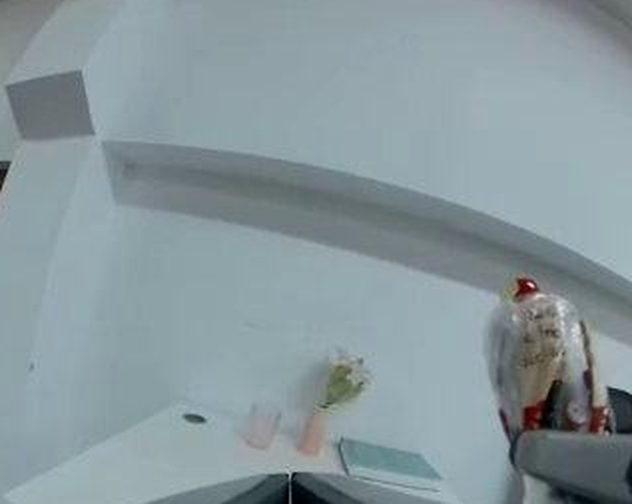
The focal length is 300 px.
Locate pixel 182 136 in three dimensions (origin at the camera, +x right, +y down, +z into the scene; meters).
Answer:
(-0.373, -0.347, 0.819)

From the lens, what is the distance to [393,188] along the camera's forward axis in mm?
795

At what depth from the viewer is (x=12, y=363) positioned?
607mm

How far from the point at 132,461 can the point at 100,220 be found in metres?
0.800

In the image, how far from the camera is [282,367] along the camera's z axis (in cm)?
80.7

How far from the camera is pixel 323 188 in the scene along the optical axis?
2.945ft

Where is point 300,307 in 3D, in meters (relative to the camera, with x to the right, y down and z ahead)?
(-0.045, 0.159, 0.852)

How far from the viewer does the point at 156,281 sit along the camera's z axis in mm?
870

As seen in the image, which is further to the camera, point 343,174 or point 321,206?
point 321,206

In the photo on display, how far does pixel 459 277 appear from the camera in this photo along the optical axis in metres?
0.880

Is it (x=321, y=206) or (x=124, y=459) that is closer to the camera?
(x=124, y=459)

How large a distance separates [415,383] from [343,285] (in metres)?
0.355

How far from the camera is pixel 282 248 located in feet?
2.943

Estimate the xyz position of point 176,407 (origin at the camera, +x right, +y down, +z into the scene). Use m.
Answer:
(-0.388, 0.424, 0.702)

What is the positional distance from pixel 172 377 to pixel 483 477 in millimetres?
1040

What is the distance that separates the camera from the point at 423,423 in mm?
768

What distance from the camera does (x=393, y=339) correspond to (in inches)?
32.71

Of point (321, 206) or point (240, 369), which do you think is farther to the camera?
point (321, 206)

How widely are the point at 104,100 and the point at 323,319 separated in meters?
0.969

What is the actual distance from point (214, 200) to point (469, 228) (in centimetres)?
78.3

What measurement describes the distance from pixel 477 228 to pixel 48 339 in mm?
1330
